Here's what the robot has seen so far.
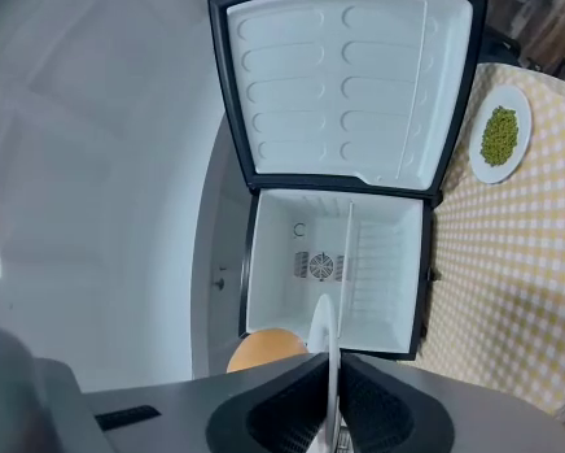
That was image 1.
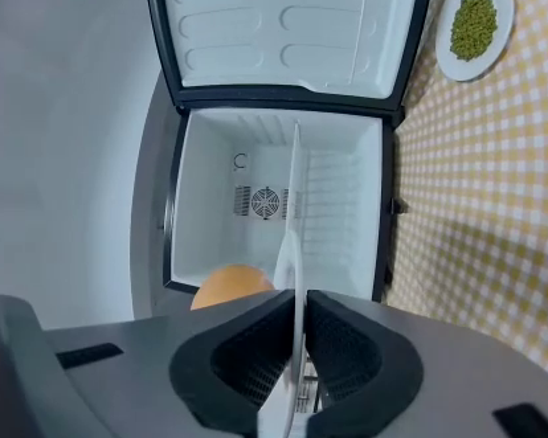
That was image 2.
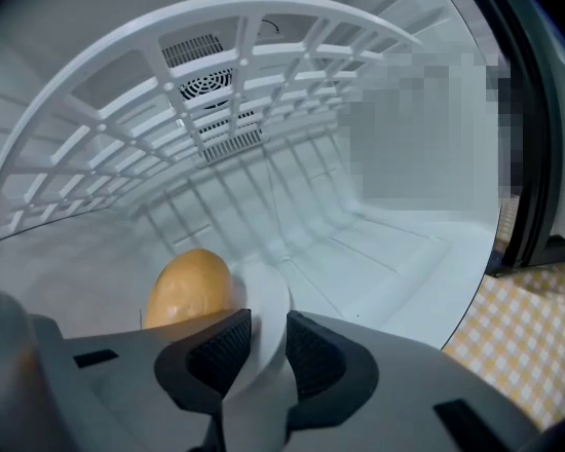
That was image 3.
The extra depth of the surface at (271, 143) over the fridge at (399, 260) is 7.1 cm.
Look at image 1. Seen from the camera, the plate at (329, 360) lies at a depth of 8.7 cm.
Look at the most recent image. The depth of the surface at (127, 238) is 14.8 cm.
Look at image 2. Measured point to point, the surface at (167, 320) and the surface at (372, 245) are 38.0 cm apart.
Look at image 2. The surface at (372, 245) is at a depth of 37.0 cm.
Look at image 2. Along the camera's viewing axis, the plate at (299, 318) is 10.3 cm out.
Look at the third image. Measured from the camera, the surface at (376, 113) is 16.6 cm away.
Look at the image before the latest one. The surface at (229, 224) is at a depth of 62.4 cm.
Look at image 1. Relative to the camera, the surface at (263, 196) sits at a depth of 54.7 cm.
